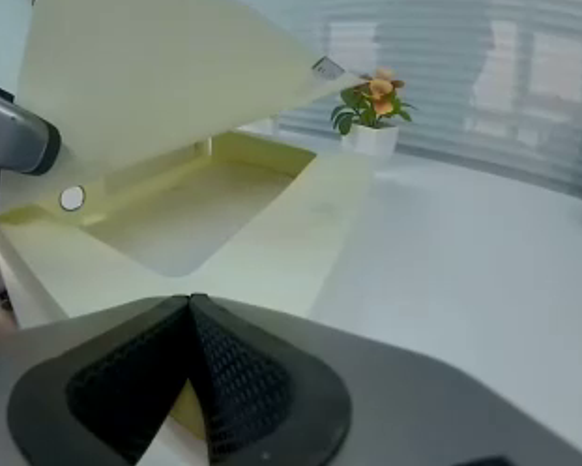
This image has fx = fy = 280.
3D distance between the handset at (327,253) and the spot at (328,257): not visible
shallow tray in frame: true
